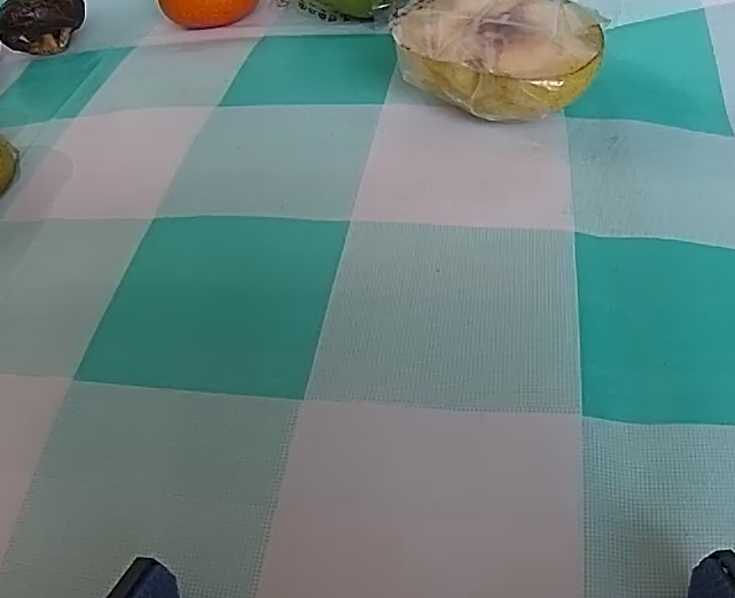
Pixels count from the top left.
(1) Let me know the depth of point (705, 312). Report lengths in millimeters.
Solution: 153 millimeters
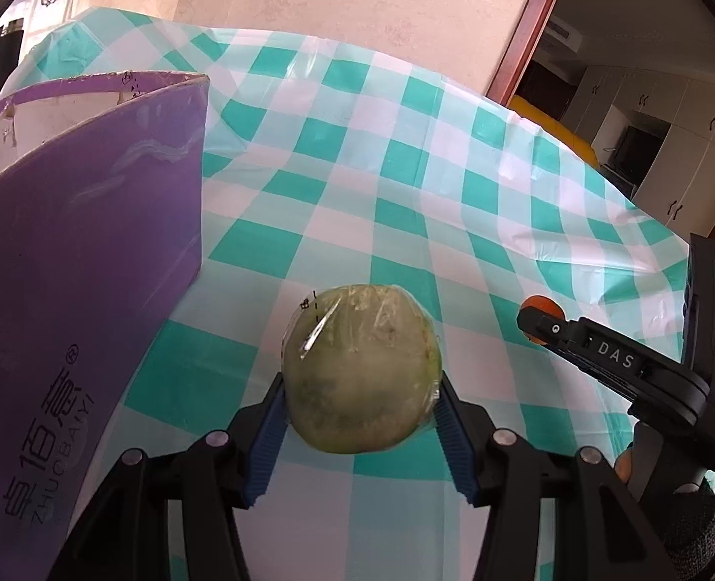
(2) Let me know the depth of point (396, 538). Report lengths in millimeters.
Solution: 102 millimeters
